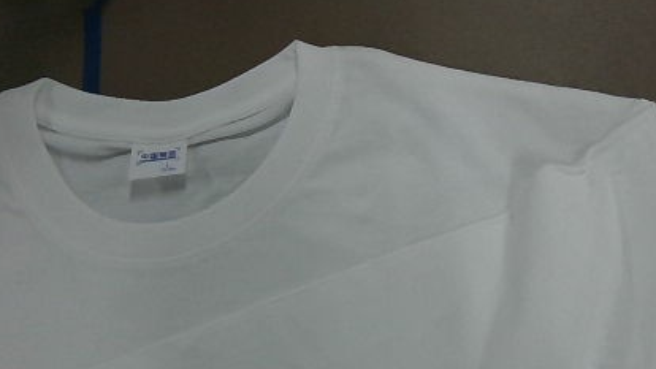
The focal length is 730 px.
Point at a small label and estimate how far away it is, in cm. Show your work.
Position in the image: (154, 160)
Edges: (130, 162), (185, 160)
Apparent size = sqrt((185 - 130)^2 + (162 - 160)^2) = 55 px
Actual size: about 3.2 cm
Depth = focal length * actual size / apparent size = 730 * 3.2 / 55 = 42.5 cm
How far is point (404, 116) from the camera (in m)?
0.412
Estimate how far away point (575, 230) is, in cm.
38.7
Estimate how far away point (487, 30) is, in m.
0.429
